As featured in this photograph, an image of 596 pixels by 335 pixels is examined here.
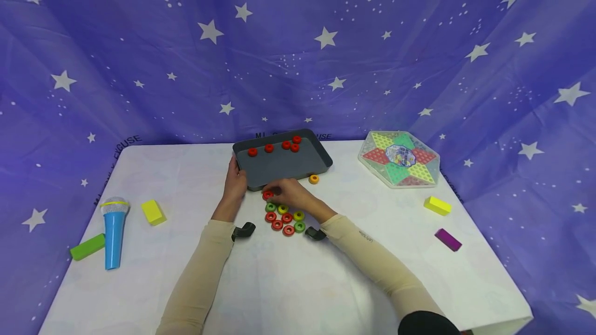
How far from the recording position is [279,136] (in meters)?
0.692

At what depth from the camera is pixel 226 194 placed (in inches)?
19.39

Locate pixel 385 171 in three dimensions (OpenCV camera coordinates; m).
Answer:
(0.280, 0.014, 0.678)

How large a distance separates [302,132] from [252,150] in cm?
18.2

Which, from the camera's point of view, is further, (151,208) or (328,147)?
(328,147)

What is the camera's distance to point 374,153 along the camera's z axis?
0.717 m

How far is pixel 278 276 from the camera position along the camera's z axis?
473 mm

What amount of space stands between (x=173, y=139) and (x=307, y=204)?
1.610 ft

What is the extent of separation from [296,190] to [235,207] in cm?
15.2

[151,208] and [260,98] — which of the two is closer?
[151,208]

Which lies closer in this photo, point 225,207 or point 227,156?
point 225,207

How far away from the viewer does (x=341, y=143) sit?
753 millimetres

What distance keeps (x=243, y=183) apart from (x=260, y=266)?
0.214 meters

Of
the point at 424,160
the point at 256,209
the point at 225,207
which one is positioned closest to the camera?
the point at 225,207

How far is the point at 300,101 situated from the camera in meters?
0.592

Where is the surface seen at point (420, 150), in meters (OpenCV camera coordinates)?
(0.432, -0.069, 0.748)

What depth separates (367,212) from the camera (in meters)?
0.592

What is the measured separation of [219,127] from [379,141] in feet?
1.775

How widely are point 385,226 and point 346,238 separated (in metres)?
0.189

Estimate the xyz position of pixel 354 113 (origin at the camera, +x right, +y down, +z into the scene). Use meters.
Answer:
(0.181, -0.192, 0.673)

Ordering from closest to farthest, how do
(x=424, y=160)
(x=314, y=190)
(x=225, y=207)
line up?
(x=225, y=207) < (x=314, y=190) < (x=424, y=160)

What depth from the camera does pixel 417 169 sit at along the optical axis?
2.259 ft

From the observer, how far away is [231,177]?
1.742 ft
